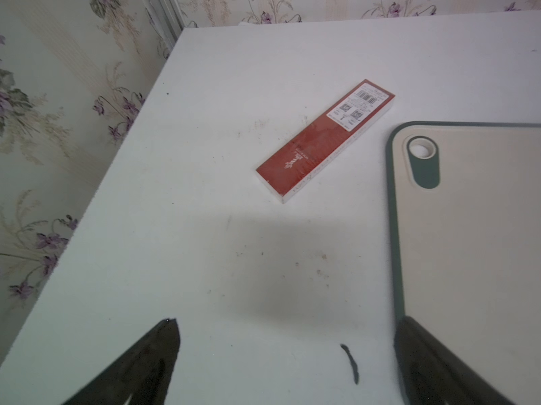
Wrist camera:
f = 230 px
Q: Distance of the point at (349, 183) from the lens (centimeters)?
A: 25.2 centimeters
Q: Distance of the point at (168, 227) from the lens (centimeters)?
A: 28.2 centimeters
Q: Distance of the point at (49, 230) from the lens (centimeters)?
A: 30.8 centimeters
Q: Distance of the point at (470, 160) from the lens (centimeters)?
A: 23.9 centimeters
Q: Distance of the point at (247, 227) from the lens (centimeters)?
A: 25.7 centimeters
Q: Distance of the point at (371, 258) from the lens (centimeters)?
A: 21.1 centimeters
